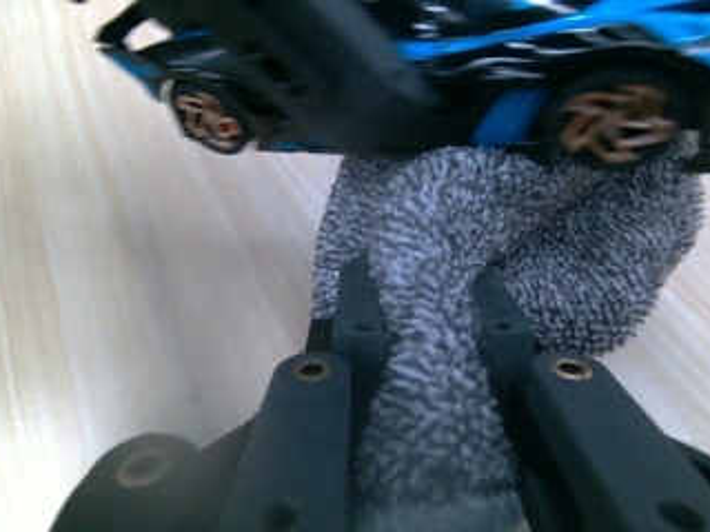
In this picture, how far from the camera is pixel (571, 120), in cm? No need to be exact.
8 centimeters
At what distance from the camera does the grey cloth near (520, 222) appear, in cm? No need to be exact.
9 centimeters
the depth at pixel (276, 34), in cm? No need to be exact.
8 centimeters
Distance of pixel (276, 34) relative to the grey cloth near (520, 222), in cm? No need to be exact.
5 centimeters
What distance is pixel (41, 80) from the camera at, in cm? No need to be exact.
30 centimeters
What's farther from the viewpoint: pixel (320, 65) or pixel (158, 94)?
Pixel (158, 94)
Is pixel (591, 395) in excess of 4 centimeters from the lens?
Yes
